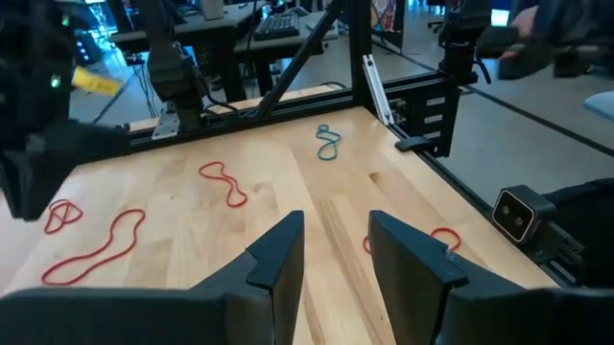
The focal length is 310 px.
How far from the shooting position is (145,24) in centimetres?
52.0

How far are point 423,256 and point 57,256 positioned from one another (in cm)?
48.3

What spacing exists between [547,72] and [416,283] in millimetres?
3703

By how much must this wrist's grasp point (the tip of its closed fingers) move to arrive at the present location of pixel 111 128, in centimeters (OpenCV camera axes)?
(-19.4, -6.2, 17.6)

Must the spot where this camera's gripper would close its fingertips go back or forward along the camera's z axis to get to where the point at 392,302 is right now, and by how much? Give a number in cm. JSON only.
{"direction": "back", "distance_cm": 2.4}

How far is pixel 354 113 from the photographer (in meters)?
0.650

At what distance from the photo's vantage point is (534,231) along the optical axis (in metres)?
0.304

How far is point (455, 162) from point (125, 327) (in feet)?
6.572

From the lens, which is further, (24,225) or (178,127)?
(178,127)

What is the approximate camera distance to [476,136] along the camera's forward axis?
6.757ft

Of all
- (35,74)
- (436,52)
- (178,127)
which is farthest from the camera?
(436,52)

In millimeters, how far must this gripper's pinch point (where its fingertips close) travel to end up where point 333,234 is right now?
268

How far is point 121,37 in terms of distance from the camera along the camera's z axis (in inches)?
41.57

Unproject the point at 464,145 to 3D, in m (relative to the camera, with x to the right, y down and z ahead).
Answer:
(0.995, -0.195, 1.984)

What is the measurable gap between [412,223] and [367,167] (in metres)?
0.135

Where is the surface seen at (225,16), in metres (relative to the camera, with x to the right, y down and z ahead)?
(-0.293, -0.558, 1.083)

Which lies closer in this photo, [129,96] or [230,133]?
[230,133]

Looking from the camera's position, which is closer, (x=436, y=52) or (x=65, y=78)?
(x=65, y=78)

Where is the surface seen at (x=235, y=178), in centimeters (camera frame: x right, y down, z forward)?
(-11.9, 0.5, 49.8)

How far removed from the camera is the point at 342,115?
2.126 ft

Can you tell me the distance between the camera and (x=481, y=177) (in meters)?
1.689

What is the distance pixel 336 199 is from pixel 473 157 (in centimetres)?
172.4

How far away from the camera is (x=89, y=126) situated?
10.48 inches

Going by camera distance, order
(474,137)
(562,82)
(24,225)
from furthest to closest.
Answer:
(562,82)
(474,137)
(24,225)

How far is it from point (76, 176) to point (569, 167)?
2.154 m

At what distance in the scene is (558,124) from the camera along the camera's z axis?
206.6 cm

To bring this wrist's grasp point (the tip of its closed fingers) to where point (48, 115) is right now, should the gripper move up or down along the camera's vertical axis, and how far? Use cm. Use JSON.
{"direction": "up", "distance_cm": 7.4}
